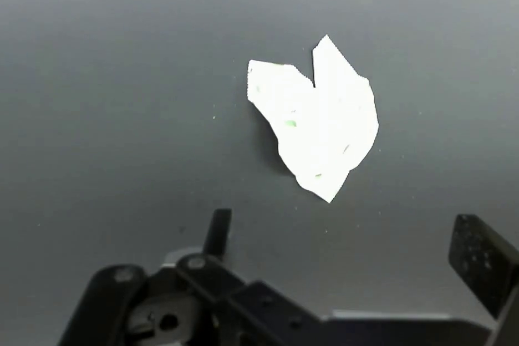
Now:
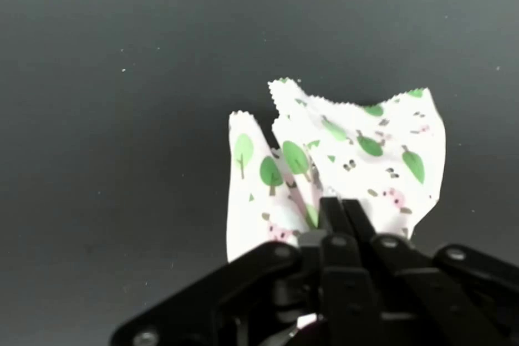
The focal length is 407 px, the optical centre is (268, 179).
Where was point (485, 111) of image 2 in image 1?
[417, 135]
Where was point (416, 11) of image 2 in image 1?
[377, 81]
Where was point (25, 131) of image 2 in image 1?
[152, 153]
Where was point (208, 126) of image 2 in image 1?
[261, 147]
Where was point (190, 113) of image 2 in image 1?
[250, 140]
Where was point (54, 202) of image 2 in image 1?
[164, 197]
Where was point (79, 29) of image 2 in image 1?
[191, 93]
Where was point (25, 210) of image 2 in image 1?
[145, 203]
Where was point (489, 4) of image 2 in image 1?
[415, 77]
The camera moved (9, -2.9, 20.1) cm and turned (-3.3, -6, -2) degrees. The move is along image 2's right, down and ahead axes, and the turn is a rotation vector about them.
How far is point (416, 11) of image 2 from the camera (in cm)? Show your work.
Same point in image 1: (377, 81)
Lens distortion: small
With the camera's turn undone = (377, 81) rotated by (3.3, 6, 2) degrees = (430, 57)
Parallax in y = 57 − 11 = 46 px
Pixels from centre = 57 − 179 = -122 px
Depth = (focal length × move down − pixels from centre × move ahead) / parallax = (407 × (-2.9) − (-122) × 20.1) / 46 = (-1180.3 − (-2452.2)) / 46 = 1271.9 / 46 = 27.7 cm
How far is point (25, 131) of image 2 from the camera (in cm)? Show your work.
Same point in image 1: (152, 153)
Lens distortion: small
With the camera's turn undone = (152, 153) rotated by (3.3, 6, 2) degrees = (198, 127)
Parallax in x = 198 − 25 = 173 px
Pixels from centre = 198 − 268 = -70 px
Depth = (focal length × move right − pixels from centre × move ahead) / parallax = (407 × 9 − (-70) × 20.1) / 173 = (3663 − (-1407)) / 173 = 5070 / 173 = 29.3 cm
